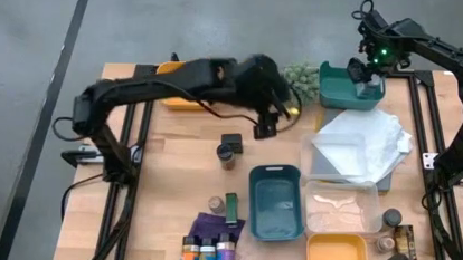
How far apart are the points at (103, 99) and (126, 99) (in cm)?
3.9
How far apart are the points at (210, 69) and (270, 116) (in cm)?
18.1
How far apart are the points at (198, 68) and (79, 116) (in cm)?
25.1
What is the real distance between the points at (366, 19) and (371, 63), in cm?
12.8
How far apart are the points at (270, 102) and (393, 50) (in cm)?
36.5
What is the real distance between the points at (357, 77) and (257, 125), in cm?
36.2
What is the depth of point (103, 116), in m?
0.673
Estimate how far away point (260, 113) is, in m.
0.787
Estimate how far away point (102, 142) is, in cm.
79.1
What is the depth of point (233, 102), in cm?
71.2
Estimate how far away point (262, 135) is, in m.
0.770
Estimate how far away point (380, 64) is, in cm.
95.2
